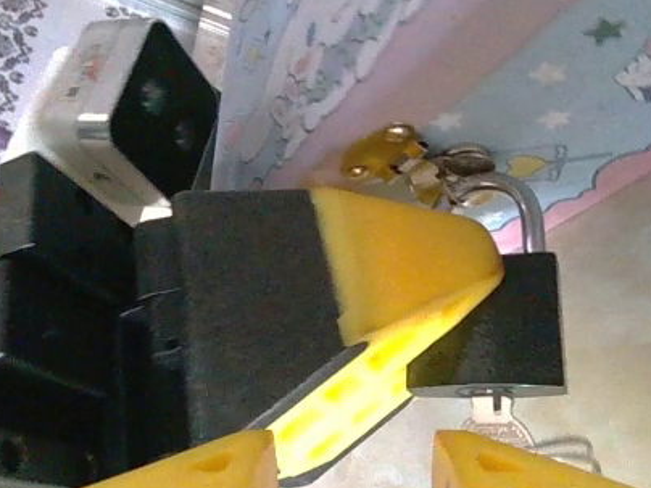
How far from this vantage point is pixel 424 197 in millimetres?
146

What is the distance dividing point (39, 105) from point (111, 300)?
0.064 meters

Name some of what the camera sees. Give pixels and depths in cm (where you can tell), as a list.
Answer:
- silver key [497,430]
- black padlock [500,334]: 12.6 cm

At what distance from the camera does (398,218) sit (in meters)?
0.129

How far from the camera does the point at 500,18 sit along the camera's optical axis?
10.5cm

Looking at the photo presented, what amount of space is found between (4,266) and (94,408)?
34 mm

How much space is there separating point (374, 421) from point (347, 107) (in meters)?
0.072

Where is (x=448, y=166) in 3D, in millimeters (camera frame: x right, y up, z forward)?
(28, 18, 144)

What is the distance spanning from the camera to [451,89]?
123 millimetres

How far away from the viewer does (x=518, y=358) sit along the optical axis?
12.3cm

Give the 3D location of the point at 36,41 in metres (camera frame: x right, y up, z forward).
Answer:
(-0.332, 0.234, 0.731)

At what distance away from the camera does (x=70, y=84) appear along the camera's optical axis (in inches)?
6.64

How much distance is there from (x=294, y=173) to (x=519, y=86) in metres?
0.060

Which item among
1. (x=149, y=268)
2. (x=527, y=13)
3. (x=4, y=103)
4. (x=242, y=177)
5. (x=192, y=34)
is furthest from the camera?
(x=192, y=34)

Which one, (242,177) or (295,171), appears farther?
(242,177)

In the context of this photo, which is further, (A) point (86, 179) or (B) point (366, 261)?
(A) point (86, 179)

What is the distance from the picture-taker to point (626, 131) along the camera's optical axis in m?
0.134

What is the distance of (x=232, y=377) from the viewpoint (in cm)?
11.7
